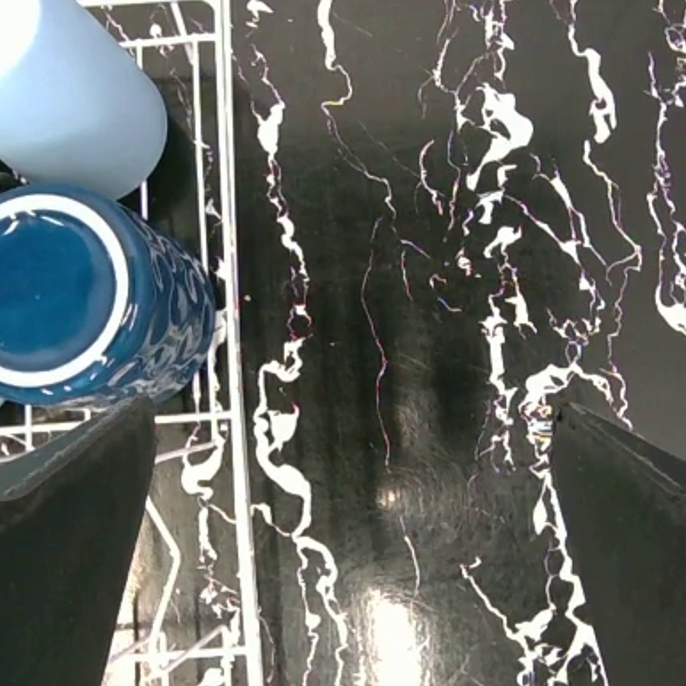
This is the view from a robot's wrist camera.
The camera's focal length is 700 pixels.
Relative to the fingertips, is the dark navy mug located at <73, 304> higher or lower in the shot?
higher
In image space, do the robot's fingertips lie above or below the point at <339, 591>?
above
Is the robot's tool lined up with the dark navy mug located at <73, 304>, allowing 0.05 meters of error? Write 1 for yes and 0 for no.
0
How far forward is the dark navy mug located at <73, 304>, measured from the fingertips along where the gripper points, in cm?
8.8
